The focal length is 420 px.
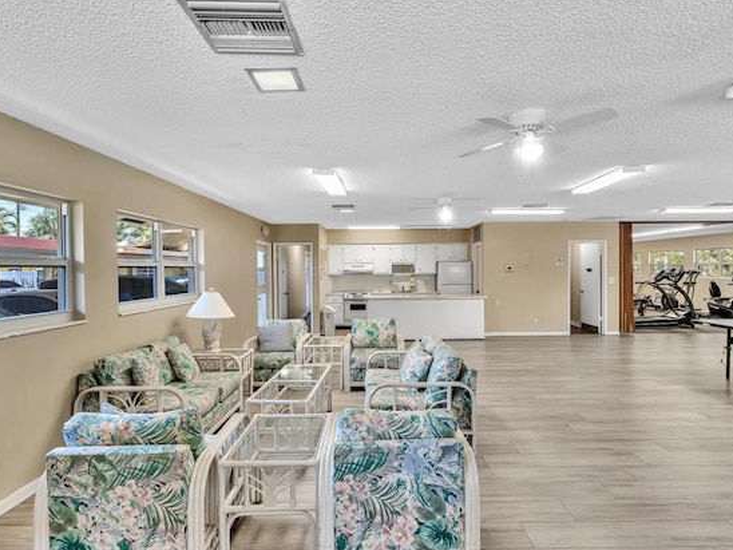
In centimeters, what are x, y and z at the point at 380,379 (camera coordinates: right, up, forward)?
(13, -96, 389)

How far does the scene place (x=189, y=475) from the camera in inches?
68.4

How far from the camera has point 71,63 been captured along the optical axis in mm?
2001

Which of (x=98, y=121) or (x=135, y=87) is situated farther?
(x=98, y=121)

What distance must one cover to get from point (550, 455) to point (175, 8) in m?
3.53

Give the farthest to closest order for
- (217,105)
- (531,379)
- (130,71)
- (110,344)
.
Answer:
(531,379) → (110,344) → (217,105) → (130,71)

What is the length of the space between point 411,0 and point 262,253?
7.64 m

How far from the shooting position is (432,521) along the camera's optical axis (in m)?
1.73

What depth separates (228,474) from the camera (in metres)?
2.15

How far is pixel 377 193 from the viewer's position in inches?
211

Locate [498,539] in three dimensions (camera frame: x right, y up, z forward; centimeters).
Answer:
(70, -139, 219)

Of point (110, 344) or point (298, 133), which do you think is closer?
point (298, 133)

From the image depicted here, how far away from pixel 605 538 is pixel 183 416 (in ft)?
7.28

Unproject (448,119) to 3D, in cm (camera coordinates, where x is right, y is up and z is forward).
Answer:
(53, 100, 272)

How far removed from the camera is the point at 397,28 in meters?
1.70

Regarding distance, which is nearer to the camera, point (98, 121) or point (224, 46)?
point (224, 46)

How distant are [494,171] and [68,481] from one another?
399 centimetres

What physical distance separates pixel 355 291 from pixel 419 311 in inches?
109

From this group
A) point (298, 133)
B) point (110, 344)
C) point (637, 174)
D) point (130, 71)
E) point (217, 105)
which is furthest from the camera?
point (637, 174)

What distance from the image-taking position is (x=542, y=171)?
424cm

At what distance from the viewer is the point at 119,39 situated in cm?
179

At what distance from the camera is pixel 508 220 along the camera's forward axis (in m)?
8.54

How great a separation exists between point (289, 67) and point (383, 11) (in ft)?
1.99
